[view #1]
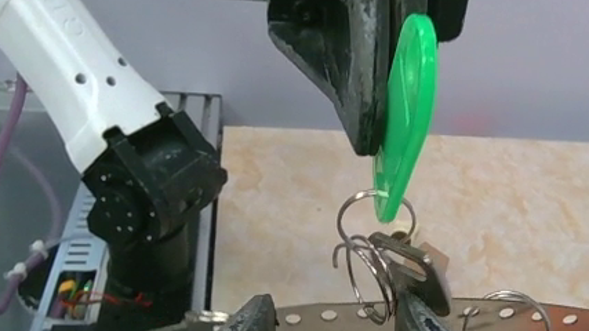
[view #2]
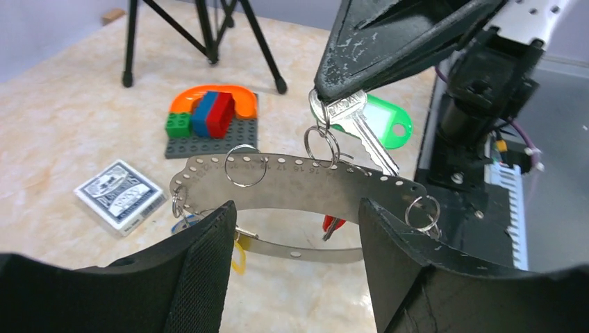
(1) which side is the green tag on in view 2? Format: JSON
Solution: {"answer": "right"}
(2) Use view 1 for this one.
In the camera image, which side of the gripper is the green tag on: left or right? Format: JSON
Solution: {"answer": "right"}
